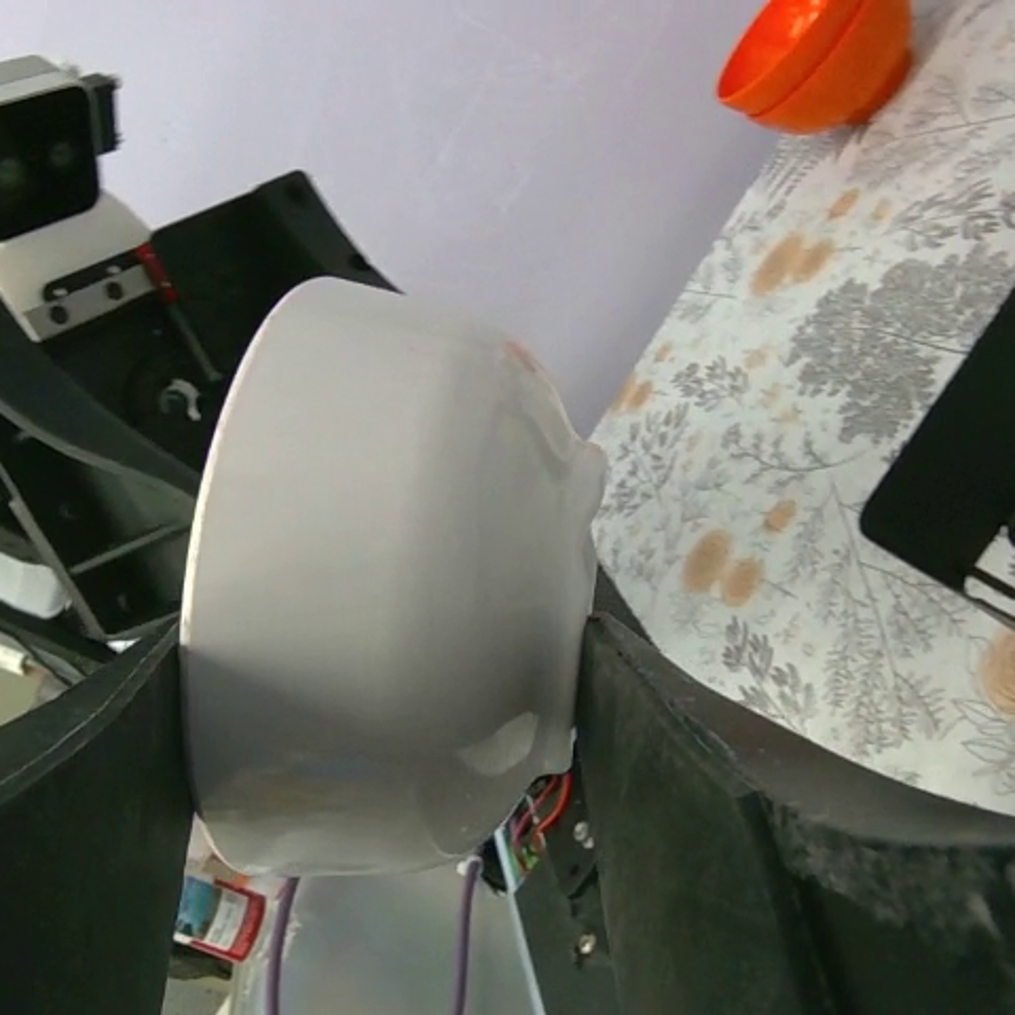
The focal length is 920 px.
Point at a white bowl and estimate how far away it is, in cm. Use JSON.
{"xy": [390, 550], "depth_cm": 12.2}
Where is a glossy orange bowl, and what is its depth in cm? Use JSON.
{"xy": [777, 43], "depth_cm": 58.5}
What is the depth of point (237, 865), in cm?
14.0
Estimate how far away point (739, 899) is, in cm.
7.7
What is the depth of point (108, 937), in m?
0.10
